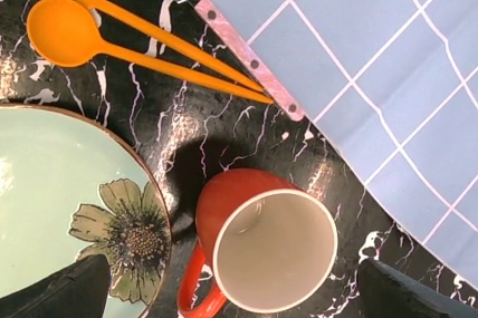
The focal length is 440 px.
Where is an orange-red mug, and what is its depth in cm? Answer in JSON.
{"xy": [271, 251], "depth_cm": 32.7}
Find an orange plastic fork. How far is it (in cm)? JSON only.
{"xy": [103, 3], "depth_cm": 28.4}
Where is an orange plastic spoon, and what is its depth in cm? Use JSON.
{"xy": [65, 30], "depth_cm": 27.6}
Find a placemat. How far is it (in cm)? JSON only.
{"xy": [417, 73], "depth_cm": 37.1}
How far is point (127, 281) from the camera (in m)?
0.344
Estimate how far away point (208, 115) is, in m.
0.332
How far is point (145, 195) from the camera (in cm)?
31.9
